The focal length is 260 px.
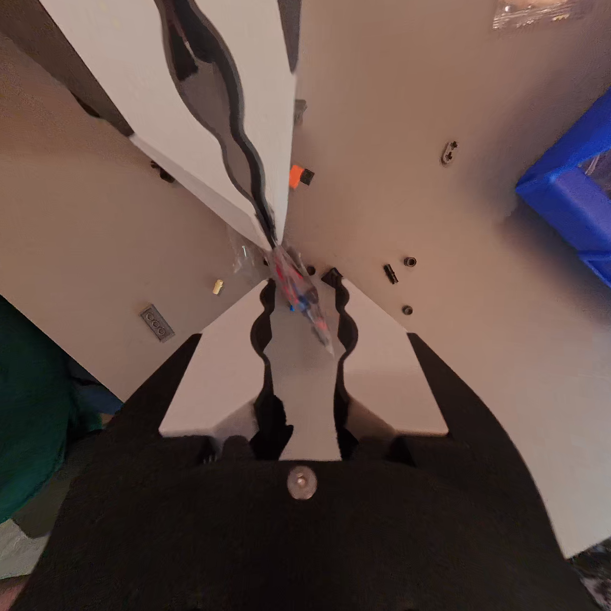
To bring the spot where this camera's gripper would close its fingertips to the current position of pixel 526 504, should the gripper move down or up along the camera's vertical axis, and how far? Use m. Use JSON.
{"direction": "down", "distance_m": 0.054}

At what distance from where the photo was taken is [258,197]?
0.109 m

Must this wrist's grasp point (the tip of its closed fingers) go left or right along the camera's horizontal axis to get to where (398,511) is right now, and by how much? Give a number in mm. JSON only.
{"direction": "right", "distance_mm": 16}

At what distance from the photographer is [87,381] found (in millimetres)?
326

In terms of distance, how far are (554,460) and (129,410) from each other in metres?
0.331

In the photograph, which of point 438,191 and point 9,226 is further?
point 9,226

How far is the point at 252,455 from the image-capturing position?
0.058 meters

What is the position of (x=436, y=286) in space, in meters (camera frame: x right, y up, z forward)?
(0.105, 0.015, 0.206)

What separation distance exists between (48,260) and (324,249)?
0.244m

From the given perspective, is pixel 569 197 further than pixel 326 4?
No

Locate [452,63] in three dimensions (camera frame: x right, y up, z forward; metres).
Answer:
(0.100, 0.163, 0.173)

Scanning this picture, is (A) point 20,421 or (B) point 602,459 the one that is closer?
(B) point 602,459

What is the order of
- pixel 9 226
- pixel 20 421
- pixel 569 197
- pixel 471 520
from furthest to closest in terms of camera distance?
1. pixel 20 421
2. pixel 9 226
3. pixel 569 197
4. pixel 471 520

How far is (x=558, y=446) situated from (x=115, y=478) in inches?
12.78

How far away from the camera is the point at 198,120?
0.279 ft

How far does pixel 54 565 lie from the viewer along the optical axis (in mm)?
42

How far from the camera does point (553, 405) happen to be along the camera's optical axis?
0.218m

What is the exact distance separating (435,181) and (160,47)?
0.181 meters

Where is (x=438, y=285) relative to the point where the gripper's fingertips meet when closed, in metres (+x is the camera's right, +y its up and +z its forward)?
(0.106, 0.001, 0.053)

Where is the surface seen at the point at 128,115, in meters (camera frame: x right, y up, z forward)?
(-0.054, 0.058, 0.078)

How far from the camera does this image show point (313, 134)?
19.0cm

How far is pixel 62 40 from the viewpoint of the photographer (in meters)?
0.066

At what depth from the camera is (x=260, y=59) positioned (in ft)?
0.274

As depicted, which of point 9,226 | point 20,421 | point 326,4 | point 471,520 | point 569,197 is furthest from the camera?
point 20,421

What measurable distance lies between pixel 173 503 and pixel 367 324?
7.5 centimetres

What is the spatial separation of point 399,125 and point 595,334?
22.3 centimetres

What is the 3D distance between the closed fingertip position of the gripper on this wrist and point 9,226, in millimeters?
273
